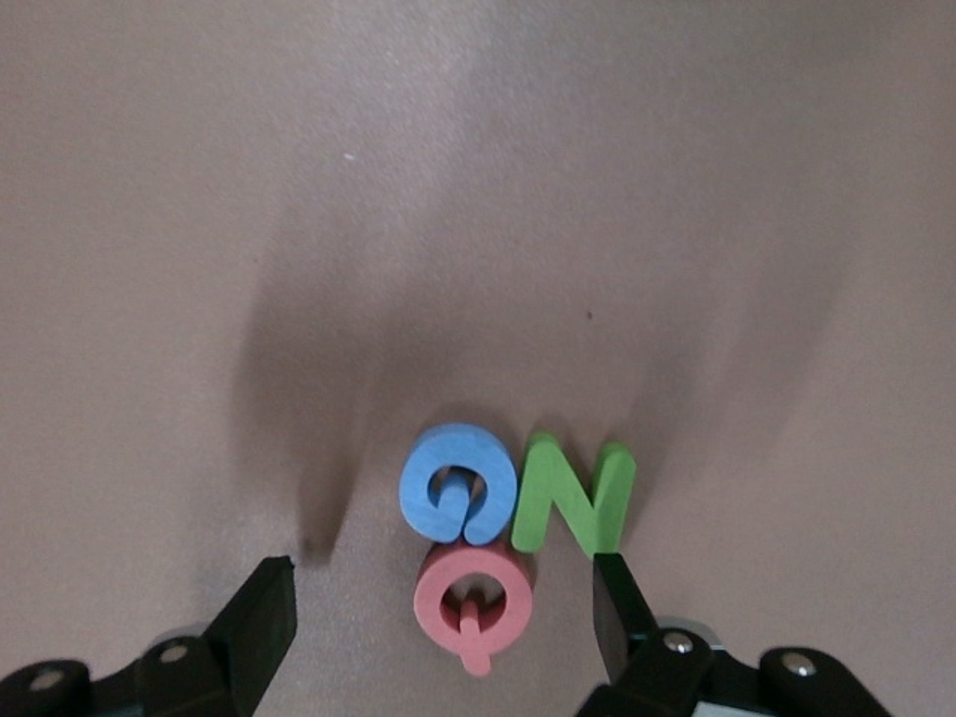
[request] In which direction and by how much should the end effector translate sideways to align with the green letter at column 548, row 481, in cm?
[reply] 2.8 right
